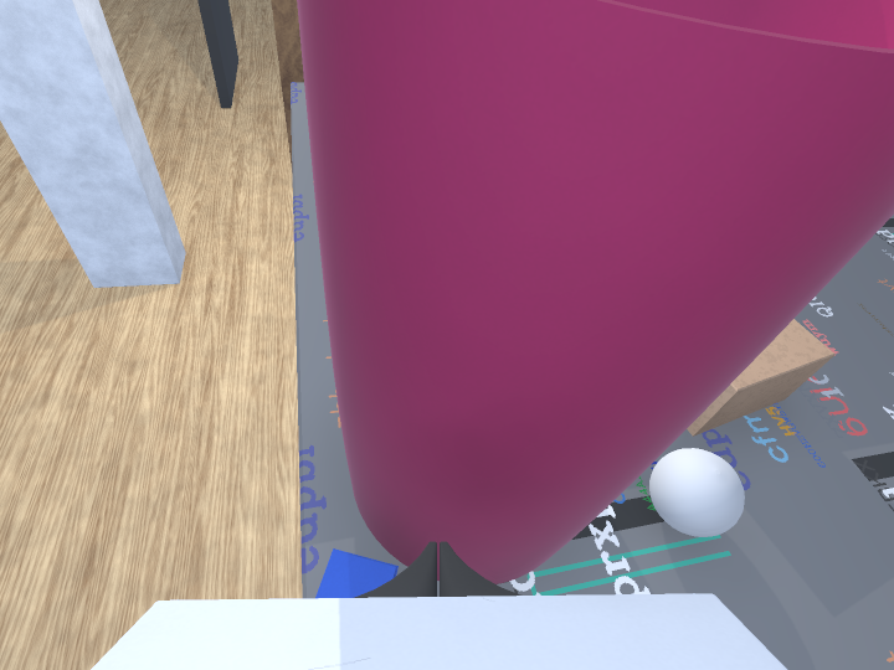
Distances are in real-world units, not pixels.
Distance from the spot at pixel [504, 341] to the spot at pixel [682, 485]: 18.5 centimetres
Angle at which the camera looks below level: 47°
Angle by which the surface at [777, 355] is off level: 0°
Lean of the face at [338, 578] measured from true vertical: 90°
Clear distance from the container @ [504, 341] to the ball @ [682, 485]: 3.0 centimetres
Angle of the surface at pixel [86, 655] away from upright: 90°
